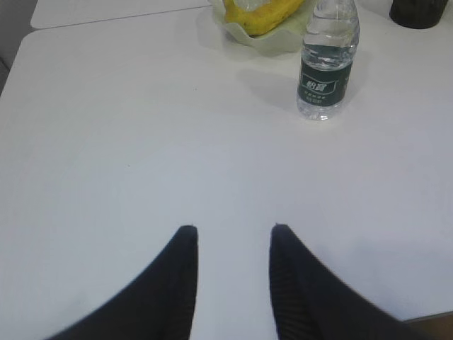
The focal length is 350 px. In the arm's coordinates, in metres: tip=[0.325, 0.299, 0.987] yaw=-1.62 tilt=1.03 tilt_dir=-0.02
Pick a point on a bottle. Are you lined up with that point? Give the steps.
Bottle: at (330, 39)
Spot straight below the gripper: below the picture
Error right in the picture ≈ 0.099 m
Error up in the picture ≈ 0.279 m
Picture right, in the arm's axes = (cos(yaw), sin(yaw)) = (cos(-1.62), sin(-1.62)) = (-0.049, -0.999)
Picture up, in the arm's axes = (-sin(yaw), cos(yaw)) = (0.999, -0.049)
Move = error right × picture right + error up × picture up = 0.099 × (-0.049, -0.999) + 0.279 × (0.999, -0.049) = (0.274, -0.113) m
New position = tip + move = (0.325, 0.299) + (0.274, -0.113) = (0.599, 0.186) m
Distance to move = √(0.274² + (-0.113)²) = 0.296 m
Lined up (within 0.02 m)? 0.296 ≥ 0.02, so no
